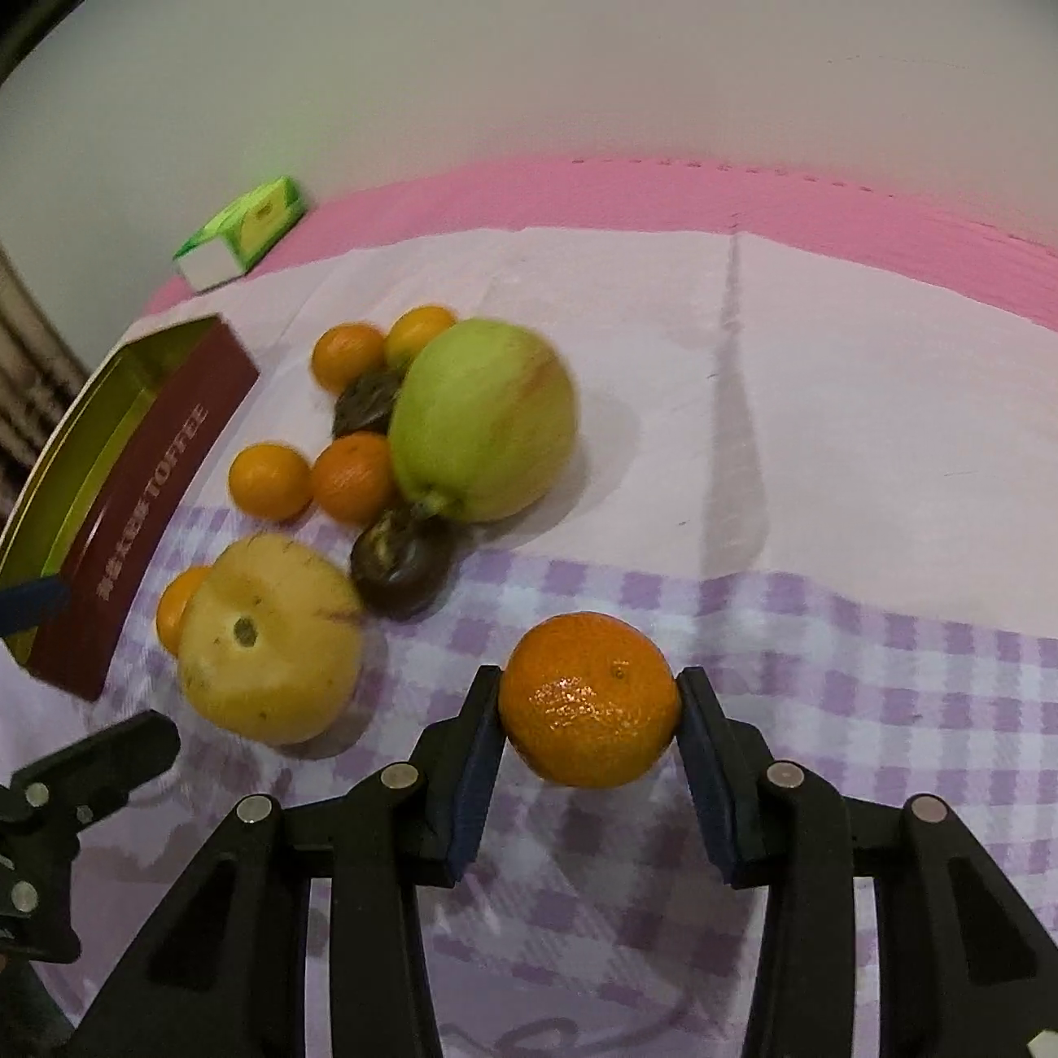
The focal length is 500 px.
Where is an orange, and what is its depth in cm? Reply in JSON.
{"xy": [590, 696], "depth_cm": 9.6}
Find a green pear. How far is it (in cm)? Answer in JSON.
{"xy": [486, 413], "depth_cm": 13.6}
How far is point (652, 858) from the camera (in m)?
0.122
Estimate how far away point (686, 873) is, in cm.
11.6
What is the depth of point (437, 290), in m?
0.266
